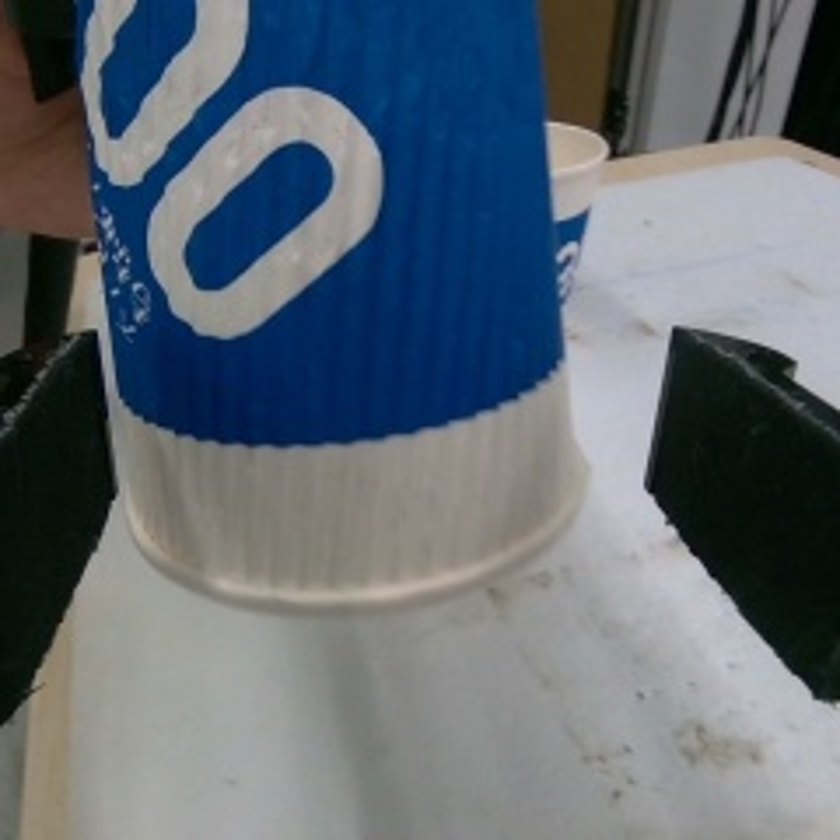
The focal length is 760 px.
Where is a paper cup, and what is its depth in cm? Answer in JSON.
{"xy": [351, 460], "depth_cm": 10.2}
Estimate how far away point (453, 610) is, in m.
0.25
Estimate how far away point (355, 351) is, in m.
0.10
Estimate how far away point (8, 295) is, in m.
2.13
